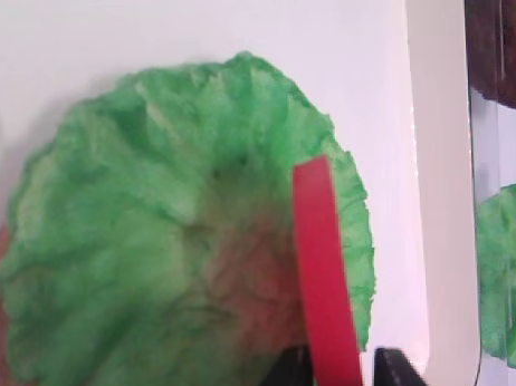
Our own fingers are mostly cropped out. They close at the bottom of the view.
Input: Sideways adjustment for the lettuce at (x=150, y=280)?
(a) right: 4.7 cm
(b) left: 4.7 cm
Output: (b) left: 4.7 cm
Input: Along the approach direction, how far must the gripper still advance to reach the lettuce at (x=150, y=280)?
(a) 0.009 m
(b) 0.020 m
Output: (b) 0.020 m
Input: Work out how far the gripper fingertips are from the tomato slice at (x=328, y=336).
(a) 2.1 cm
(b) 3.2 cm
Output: (a) 2.1 cm
